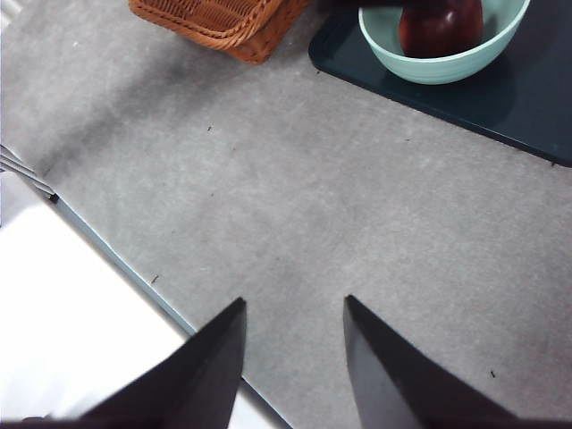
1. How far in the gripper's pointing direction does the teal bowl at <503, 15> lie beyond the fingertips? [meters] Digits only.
0.23
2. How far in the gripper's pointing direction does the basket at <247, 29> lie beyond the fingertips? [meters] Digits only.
0.29
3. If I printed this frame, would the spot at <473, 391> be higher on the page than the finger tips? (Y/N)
N
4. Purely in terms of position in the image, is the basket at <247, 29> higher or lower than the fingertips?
higher
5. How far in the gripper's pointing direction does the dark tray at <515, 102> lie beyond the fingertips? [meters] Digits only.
0.21
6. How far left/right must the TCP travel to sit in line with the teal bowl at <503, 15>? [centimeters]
right 16
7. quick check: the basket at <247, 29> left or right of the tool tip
left
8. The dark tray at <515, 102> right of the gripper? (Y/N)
Y
